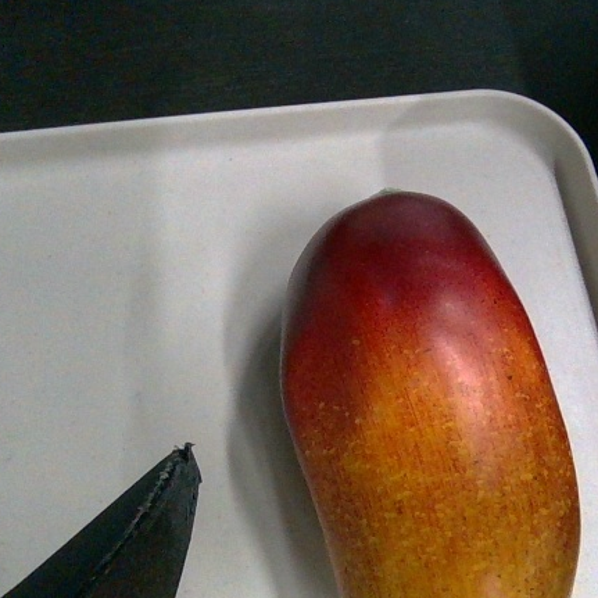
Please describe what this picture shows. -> A red and yellow-orange fruit resembling a mango lies on a pale tray set on a dark surface, with a dark pointed gripper finger visible at the lower left.
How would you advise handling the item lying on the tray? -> Grasp it gently around its sides.
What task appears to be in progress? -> Possibly picking up an item from a tray.
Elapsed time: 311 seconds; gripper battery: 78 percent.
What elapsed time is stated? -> 311 seconds.
